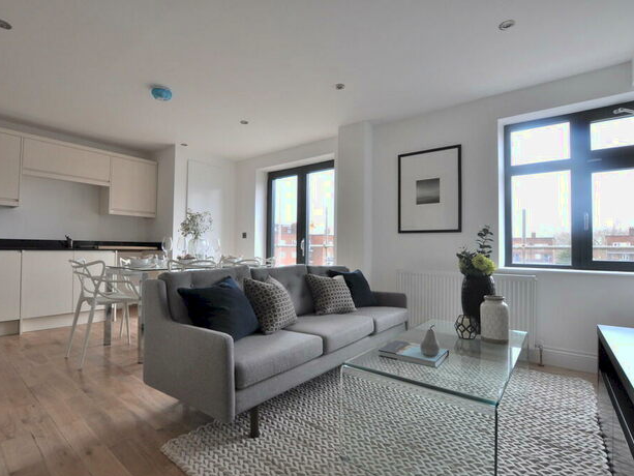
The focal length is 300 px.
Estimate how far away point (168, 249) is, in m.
2.759
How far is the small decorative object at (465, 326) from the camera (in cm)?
178.1
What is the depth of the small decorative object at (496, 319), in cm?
171.9
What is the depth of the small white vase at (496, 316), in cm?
171.9
